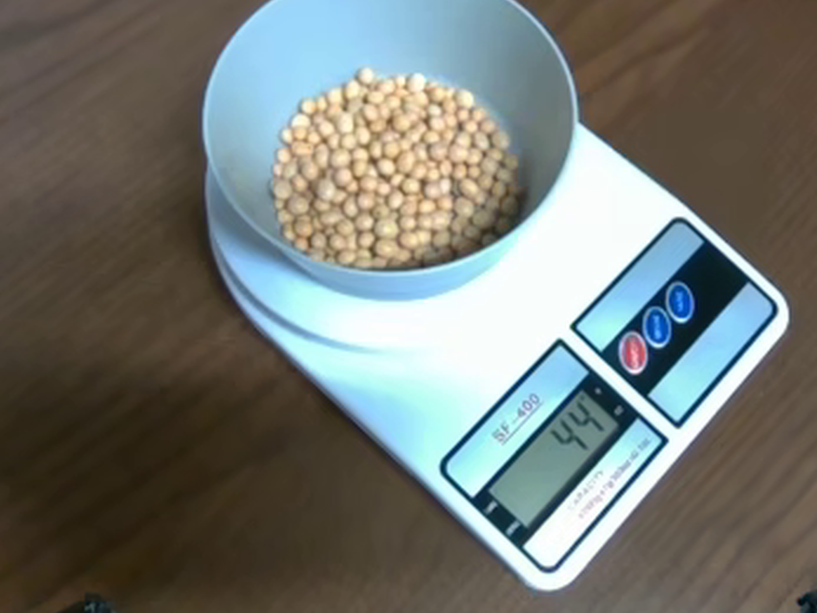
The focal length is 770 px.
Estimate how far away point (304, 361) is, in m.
0.283
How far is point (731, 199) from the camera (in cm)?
33.5
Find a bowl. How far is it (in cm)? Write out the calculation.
Position in the image: (396, 17)
Opposite edges: (243, 25), (531, 217)
Apparent size = sqrt((531 - 243)^2 + (217 - 25)^2) = 346 px
Real size: about 11.7 cm
Distance = focal length * real size / apparent size = 770 * 11.7 / 346 = 26.0 cm
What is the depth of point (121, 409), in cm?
29.7
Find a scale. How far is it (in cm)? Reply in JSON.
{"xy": [537, 383], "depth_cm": 28.4}
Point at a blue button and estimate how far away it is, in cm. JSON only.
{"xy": [679, 293], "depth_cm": 29.9}
